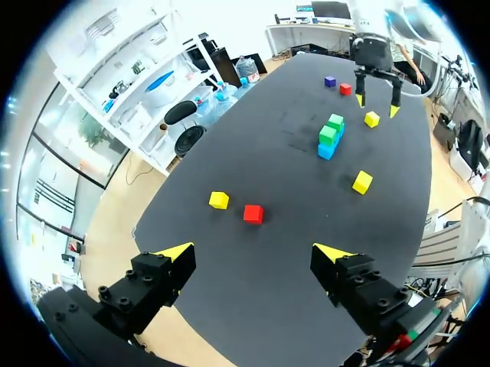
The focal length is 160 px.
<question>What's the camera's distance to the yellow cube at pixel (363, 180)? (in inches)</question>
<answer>10.2</answer>
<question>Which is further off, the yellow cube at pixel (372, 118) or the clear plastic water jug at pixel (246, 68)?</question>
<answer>clear plastic water jug</answer>
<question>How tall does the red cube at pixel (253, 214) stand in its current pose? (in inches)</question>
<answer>1.2</answer>
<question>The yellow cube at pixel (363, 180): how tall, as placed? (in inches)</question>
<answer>1.2</answer>
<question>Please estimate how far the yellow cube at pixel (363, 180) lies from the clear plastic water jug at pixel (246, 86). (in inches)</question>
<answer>52.7</answer>
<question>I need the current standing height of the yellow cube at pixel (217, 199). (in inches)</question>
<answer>1.2</answer>
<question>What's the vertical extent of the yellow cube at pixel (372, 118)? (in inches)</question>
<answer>1.2</answer>
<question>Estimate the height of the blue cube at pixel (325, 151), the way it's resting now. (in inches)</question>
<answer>1.2</answer>
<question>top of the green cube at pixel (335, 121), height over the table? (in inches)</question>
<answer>2.4</answer>
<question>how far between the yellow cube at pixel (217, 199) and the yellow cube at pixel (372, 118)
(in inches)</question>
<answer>17.4</answer>
